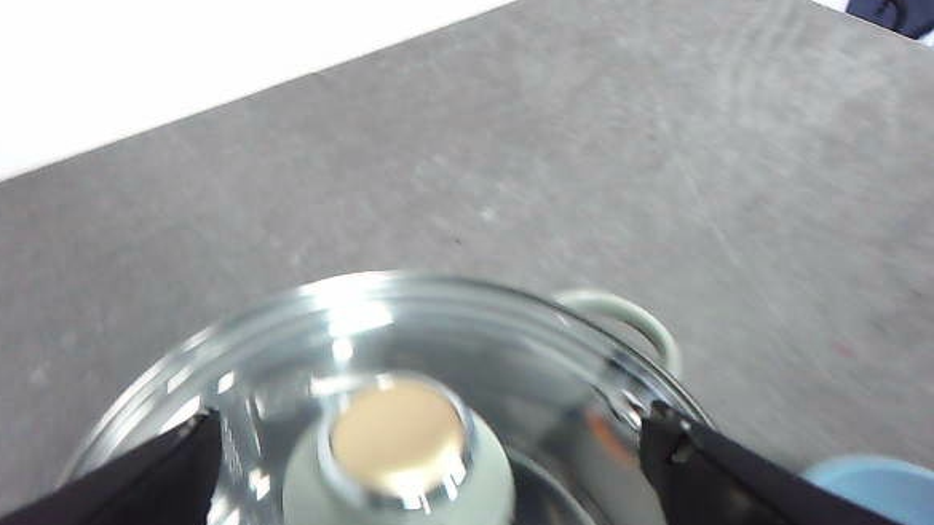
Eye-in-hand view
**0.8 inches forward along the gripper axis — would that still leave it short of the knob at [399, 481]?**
Yes.

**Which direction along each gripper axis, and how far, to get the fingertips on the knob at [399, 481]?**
Left 0.4 inches; down 1.9 inches; forward 2.0 inches.

